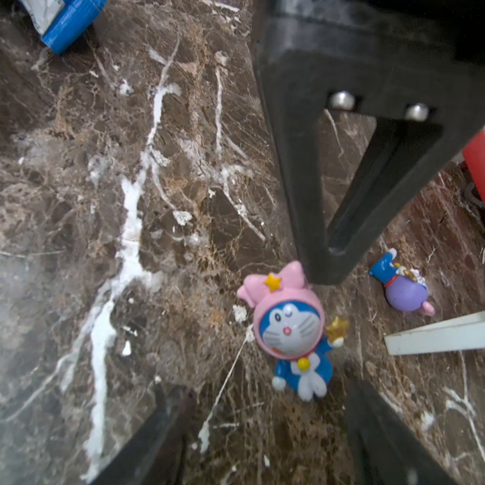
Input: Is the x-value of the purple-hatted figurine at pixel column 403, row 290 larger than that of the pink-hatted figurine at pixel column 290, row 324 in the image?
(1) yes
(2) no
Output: (1)
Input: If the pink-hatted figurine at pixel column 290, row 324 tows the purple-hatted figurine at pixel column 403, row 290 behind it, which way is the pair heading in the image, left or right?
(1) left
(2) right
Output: (1)
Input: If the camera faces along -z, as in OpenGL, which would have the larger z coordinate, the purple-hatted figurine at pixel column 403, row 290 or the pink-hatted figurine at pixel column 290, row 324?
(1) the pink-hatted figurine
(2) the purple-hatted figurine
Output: (1)
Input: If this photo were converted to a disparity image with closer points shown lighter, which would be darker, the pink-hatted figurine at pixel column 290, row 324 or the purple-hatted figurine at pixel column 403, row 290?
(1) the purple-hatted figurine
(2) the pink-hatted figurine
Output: (1)
